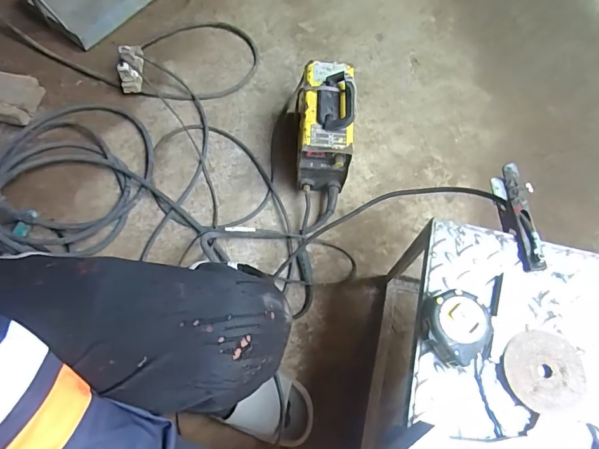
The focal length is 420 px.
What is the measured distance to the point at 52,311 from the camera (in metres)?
0.299

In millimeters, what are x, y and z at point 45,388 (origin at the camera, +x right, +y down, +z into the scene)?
(-170, 110, 278)

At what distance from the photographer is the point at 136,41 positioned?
3.491 ft

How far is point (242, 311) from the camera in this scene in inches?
12.77

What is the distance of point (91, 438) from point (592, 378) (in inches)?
22.00

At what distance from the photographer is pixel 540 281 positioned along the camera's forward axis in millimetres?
566

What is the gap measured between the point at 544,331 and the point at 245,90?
2.770ft

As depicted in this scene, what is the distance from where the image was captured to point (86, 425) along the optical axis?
0.941 ft

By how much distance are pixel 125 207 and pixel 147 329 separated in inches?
25.11

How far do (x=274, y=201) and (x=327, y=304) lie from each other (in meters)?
0.257

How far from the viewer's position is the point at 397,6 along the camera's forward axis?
1.166 meters

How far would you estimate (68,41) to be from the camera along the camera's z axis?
1.035 metres

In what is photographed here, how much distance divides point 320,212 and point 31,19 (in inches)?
34.01

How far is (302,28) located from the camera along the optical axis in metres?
1.169

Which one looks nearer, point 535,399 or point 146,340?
point 146,340

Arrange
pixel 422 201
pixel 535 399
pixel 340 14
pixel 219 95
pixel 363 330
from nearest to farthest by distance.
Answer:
pixel 535 399 → pixel 363 330 → pixel 422 201 → pixel 219 95 → pixel 340 14

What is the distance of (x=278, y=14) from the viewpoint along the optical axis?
117.7 centimetres

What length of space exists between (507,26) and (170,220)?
1054 mm

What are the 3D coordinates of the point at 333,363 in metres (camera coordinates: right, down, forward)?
(0.065, 0.269, 0.801)

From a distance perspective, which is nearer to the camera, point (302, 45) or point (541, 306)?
point (541, 306)

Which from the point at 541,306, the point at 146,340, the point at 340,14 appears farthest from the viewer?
the point at 340,14

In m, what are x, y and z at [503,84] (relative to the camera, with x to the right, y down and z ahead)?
(0.560, -0.386, 1.140)

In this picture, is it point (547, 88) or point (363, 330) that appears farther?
point (547, 88)
